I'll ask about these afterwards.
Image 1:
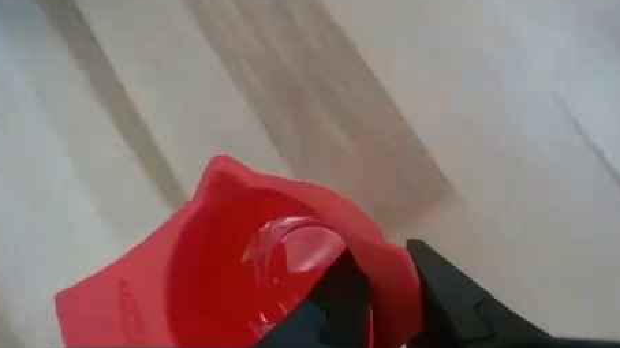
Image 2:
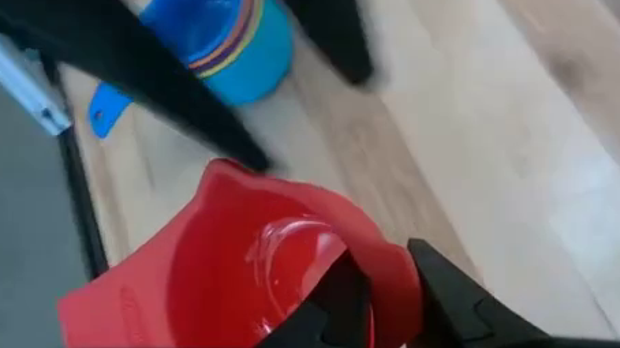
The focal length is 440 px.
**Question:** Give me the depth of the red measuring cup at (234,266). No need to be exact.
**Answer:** 12 cm.

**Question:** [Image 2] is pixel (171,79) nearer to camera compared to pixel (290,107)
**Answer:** Yes.

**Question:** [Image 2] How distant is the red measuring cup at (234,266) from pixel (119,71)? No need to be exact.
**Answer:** 6 cm.

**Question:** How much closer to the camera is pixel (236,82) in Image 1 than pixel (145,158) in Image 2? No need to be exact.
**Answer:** 16 cm.

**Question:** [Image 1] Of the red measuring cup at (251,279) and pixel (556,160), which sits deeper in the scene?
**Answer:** Pixel (556,160).

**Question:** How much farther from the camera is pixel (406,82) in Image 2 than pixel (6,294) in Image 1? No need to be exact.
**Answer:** 5 cm.

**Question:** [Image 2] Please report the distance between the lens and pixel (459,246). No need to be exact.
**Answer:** 23 cm.

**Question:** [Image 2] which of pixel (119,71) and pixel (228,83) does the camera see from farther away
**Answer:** Pixel (228,83).

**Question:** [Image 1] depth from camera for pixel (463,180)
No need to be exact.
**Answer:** 14 cm.

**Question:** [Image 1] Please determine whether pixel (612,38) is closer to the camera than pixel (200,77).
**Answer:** Yes.

